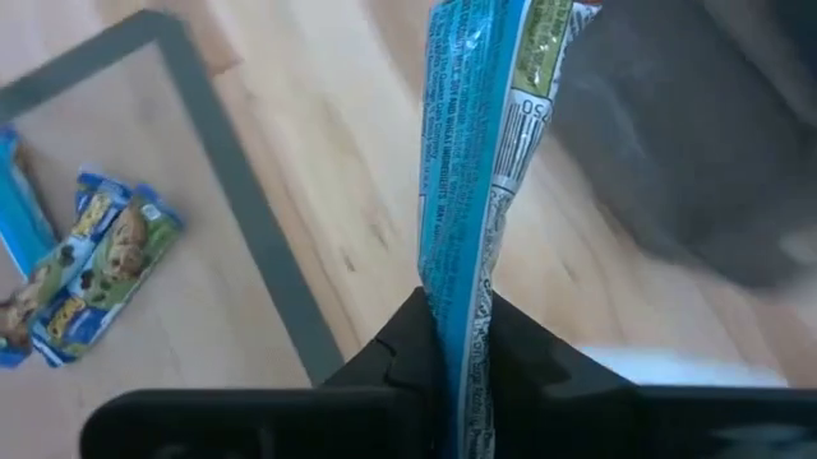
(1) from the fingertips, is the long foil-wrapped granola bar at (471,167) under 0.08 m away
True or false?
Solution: True.
